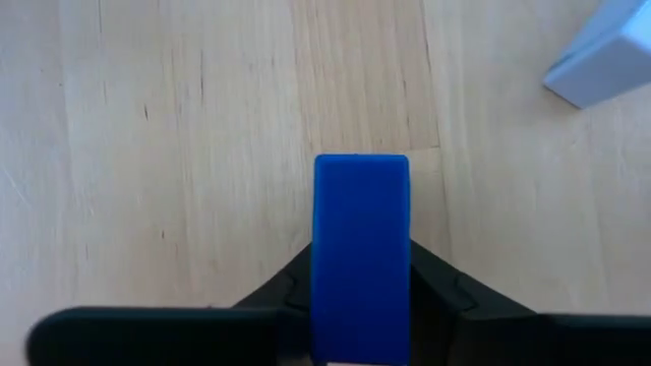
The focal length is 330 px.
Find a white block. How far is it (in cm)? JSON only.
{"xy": [602, 67], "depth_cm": 8.7}
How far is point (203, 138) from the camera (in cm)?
12.2
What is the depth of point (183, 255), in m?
0.122
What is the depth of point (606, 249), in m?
0.105
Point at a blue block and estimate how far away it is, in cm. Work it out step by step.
Location: (360, 240)
Endpoints: (313, 259), (410, 260)
Apparent span = √((410 − 313)² + (260 − 259)²) = 97 px
Real span ≈ 2.0 cm
Distance = focal length × real span / apparent span = 330 × 2.0 / 97 = 6.8 cm
